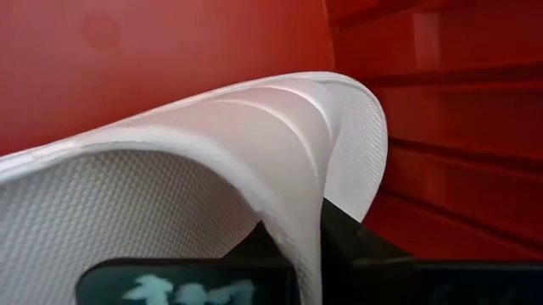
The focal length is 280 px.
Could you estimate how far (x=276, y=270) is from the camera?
3.5cm

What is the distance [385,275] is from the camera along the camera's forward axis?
0.043 m

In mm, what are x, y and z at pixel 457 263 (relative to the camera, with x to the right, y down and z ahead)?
(23, 14, 35)

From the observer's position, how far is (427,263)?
1.37 inches

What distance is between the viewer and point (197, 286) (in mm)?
36

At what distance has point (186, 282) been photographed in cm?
3.6

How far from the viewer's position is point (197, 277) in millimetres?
35

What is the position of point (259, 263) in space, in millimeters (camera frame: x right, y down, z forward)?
(-2, 14, 35)

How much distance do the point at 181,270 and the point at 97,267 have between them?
0.011m

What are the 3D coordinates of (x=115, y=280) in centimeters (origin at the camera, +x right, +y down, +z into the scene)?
(-2.0, 1.6, 3.5)

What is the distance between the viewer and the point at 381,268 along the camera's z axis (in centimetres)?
4.4

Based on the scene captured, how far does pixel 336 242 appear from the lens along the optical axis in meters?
0.065

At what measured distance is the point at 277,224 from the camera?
0.218 feet
